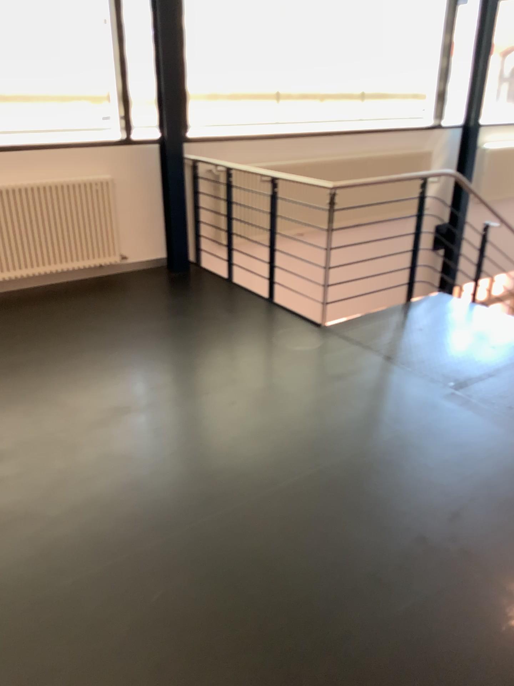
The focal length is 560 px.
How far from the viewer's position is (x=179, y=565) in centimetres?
197

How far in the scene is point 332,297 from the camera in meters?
4.07

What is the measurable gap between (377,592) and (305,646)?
324mm

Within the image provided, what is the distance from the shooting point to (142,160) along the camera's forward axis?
494 cm

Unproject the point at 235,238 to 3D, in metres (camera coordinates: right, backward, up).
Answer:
(-0.17, -4.78, 0.83)

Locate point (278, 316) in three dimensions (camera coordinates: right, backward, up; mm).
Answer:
(168, -4184, 144)

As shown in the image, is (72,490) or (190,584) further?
(72,490)

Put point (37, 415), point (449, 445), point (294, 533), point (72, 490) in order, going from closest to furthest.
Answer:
1. point (294, 533)
2. point (72, 490)
3. point (449, 445)
4. point (37, 415)

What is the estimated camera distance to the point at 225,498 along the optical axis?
91.0 inches

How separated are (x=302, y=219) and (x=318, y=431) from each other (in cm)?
192

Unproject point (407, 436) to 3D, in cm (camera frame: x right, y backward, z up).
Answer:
(74, -273, -49)

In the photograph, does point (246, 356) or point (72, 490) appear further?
point (246, 356)

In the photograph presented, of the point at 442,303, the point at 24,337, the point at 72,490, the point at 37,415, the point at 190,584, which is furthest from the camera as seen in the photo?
the point at 442,303

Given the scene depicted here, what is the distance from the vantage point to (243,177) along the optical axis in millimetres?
4535

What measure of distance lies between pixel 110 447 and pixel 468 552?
1.60 metres

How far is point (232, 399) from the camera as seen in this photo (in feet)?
10.0

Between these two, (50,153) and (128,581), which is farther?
(50,153)

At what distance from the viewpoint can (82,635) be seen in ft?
5.62

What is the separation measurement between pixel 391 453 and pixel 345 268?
1807mm

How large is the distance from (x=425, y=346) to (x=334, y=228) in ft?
3.39

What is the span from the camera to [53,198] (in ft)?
14.8

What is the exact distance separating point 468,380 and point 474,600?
1632 millimetres

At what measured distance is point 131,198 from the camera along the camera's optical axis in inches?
195
